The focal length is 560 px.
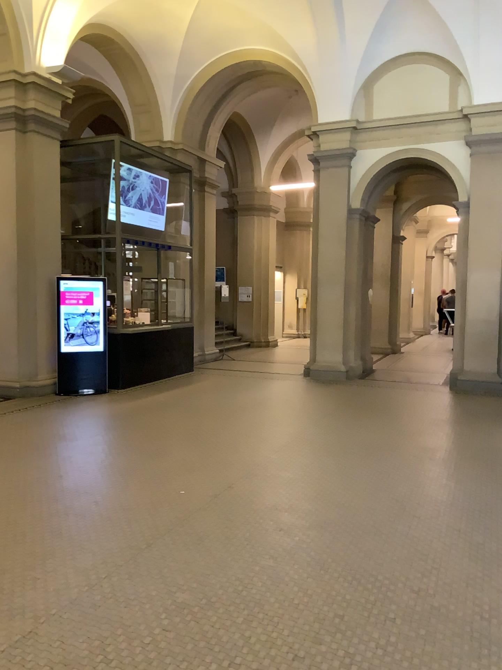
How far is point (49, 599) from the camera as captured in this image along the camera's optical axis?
282 cm

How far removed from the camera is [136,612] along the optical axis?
274cm

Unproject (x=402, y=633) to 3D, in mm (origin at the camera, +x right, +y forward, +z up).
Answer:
(715, 2604, -1431)

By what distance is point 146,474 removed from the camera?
15.4ft

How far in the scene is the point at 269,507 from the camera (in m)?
4.04

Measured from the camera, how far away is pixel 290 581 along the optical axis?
306 centimetres

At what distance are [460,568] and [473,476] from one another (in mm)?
1567

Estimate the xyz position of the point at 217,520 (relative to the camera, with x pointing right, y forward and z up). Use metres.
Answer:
(-0.23, 3.81, -1.32)

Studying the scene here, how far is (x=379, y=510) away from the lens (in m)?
4.01

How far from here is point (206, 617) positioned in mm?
2711

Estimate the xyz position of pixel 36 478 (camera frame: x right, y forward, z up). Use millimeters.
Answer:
(-1742, 4539, -1234)

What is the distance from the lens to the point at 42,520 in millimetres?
3762

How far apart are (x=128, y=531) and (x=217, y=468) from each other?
1.33 meters

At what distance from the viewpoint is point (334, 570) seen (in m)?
3.17
